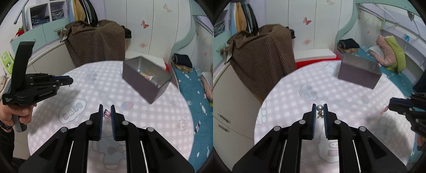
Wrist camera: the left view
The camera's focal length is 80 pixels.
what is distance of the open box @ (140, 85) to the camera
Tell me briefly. Looks like 22.1 cm.
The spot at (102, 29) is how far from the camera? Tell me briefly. It's roughly 55.8 cm from the lens.
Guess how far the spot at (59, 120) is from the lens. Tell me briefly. Close to 19.2 cm.
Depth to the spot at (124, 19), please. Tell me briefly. 91.3 cm, roughly.
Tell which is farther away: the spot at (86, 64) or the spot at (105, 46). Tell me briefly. The spot at (105, 46).
